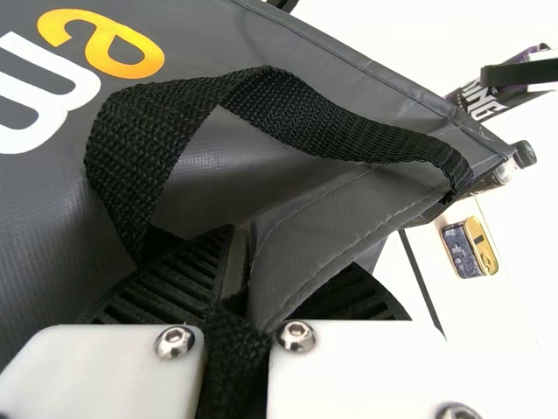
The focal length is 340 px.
The camera is separated from pixel (540, 354) by 66.0 cm.
Looking through the camera, pixel (393, 284) is about 47.3 cm away.
Of pixel (437, 234) and pixel (508, 262), the more remote from the camera is pixel (508, 262).
Looking through the camera, pixel (401, 31) is about 52.5 cm away.
As the crow flies, pixel (540, 354) to pixel (401, 31) is 65.6 cm.
From the camera, pixel (553, 100) is more distant than pixel (408, 283) by 11.7 cm.
